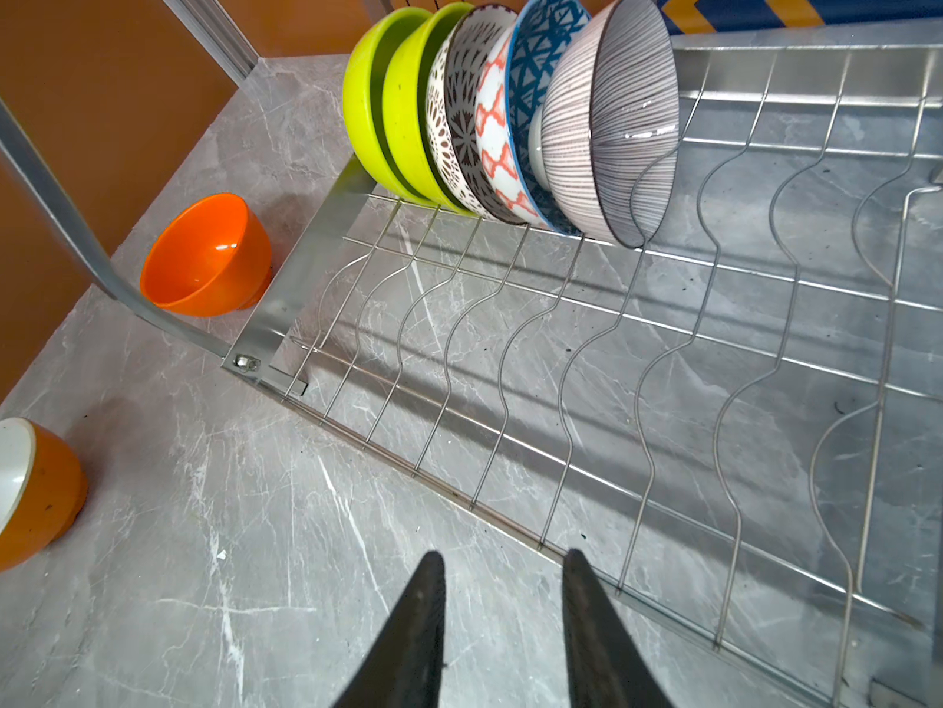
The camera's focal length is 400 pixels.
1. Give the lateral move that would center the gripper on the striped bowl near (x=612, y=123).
7 centimeters to the right.
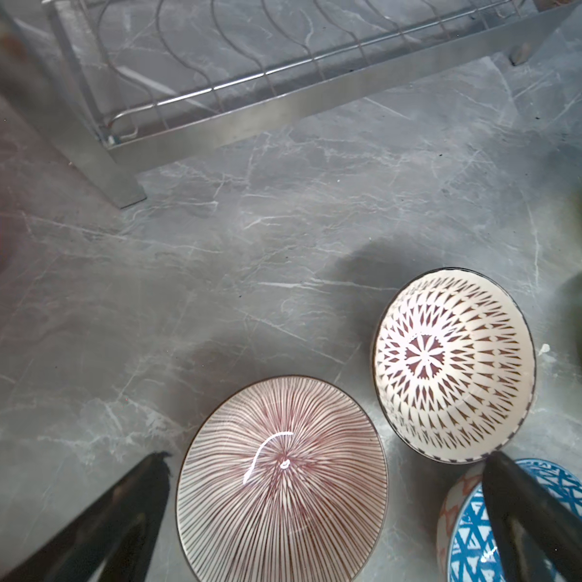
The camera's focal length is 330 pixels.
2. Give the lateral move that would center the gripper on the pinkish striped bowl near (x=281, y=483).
3 centimeters to the left.
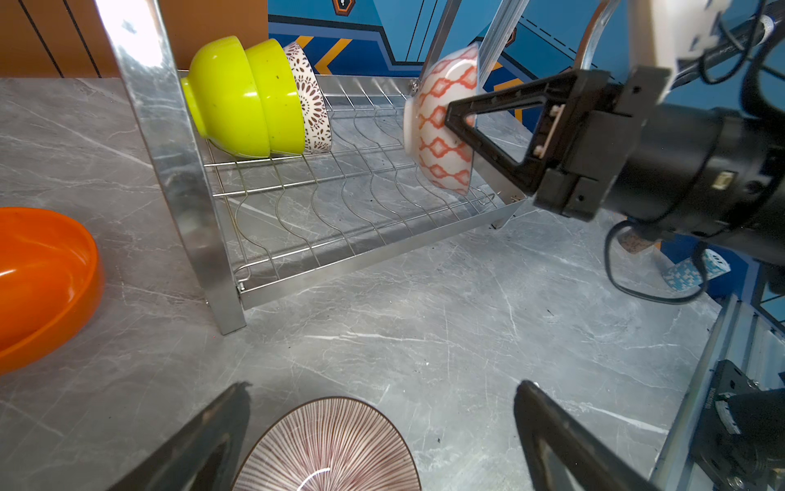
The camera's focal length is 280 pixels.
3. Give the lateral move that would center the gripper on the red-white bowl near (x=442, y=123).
4 centimeters to the right.
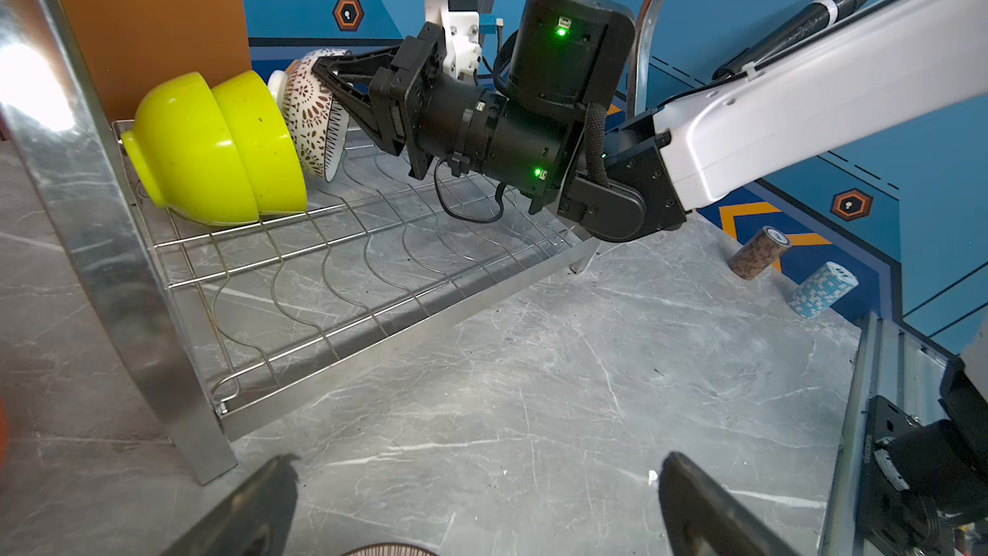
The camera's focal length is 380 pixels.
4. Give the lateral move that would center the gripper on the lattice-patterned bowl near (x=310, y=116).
13 centimeters to the left.
